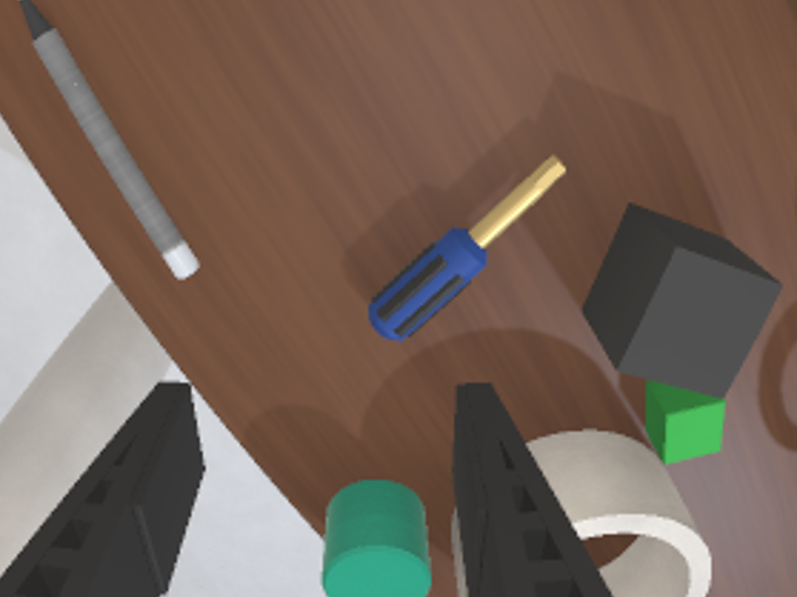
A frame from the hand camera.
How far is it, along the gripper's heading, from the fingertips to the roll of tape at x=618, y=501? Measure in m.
The roll of tape at x=618, y=501: 0.075 m.

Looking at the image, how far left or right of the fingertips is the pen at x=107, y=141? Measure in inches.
It comes to 2.9 in to the left.

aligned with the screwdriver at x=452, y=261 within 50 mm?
Yes.

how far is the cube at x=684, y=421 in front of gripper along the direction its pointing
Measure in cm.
9.4 cm along the approach axis.

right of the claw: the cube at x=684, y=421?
Yes.

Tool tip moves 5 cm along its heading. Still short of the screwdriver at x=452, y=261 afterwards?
Yes.

